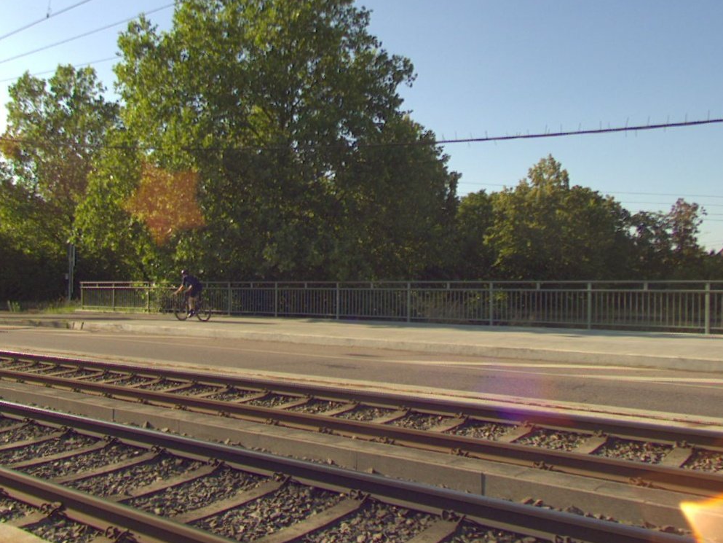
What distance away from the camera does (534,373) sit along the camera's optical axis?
1402cm

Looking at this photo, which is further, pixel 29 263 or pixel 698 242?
pixel 698 242

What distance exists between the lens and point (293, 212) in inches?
1041

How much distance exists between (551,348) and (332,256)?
9.22 meters

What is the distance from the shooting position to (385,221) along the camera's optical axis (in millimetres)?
25669

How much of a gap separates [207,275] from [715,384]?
1787 cm

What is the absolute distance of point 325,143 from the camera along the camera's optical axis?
82.3 feet

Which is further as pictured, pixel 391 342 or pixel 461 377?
pixel 391 342

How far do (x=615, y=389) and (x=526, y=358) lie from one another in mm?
4019

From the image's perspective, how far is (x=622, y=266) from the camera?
2784 inches

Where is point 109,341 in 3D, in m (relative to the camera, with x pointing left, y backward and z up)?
(7.70, -21.37, -2.10)

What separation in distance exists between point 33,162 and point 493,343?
34.8 metres

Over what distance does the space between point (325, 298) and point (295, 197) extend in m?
3.52

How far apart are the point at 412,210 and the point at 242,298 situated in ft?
23.5

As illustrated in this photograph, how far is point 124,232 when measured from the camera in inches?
1126

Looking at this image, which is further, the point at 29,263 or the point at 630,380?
the point at 29,263

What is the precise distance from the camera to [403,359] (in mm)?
16573

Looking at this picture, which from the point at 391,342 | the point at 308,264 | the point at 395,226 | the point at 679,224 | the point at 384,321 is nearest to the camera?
the point at 391,342

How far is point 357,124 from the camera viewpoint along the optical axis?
83.8 feet

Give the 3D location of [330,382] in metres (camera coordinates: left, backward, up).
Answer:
(0.55, -12.32, -1.81)

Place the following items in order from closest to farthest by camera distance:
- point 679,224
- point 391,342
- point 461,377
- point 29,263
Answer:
point 461,377 → point 391,342 → point 29,263 → point 679,224

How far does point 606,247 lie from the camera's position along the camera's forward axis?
4651cm

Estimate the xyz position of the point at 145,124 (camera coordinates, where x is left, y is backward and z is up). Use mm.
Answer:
(7828, -25519, 5203)
